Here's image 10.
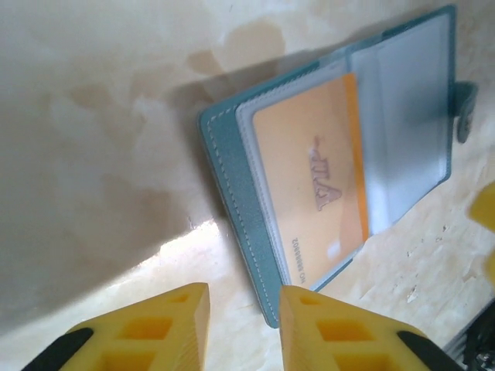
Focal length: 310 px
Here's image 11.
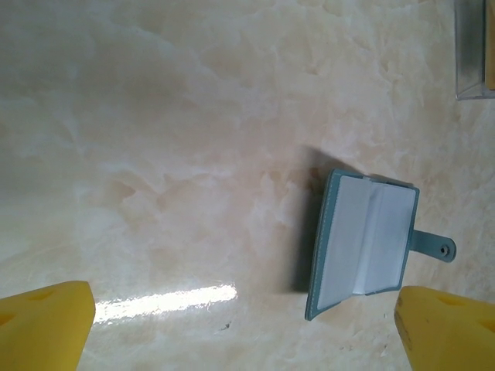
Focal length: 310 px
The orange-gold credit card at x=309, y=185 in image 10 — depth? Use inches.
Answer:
4.9 inches.
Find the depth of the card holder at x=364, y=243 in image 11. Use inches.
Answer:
9.9 inches.
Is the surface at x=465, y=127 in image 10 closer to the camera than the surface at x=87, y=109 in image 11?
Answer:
No.
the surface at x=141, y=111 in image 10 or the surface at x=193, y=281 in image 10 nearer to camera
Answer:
The surface at x=141, y=111 in image 10.
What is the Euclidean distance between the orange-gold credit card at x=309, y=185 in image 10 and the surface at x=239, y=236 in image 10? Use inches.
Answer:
1.4 inches.
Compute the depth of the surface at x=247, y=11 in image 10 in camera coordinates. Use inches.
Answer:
4.1 inches.
